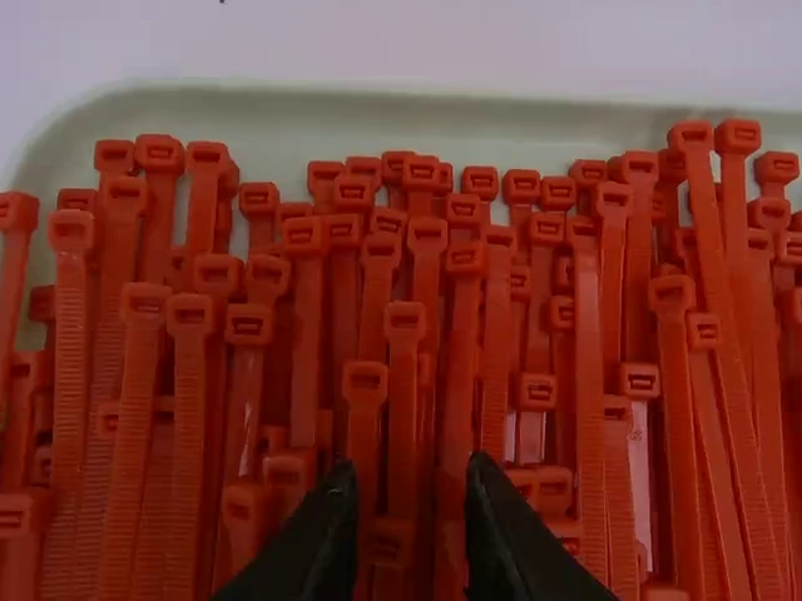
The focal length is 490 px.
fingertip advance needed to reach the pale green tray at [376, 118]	0.068 m
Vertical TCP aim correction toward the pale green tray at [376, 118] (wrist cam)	Up
